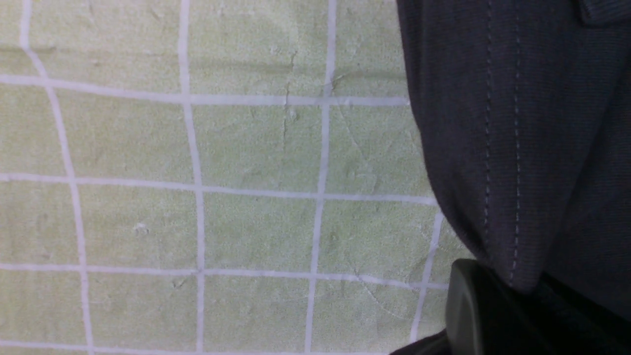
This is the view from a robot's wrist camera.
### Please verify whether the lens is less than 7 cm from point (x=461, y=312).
no

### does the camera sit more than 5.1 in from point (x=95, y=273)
yes

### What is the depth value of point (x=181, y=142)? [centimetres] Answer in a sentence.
Relative to the camera, point (x=181, y=142) sits at a depth of 16.9 cm.

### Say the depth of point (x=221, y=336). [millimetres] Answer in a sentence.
Point (x=221, y=336) sits 201 mm from the camera.

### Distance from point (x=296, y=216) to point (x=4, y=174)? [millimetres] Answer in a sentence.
A straight line from point (x=4, y=174) to point (x=296, y=216) would be 113 mm long.

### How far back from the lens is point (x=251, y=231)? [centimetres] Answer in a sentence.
The camera sees point (x=251, y=231) at a depth of 18.3 cm.

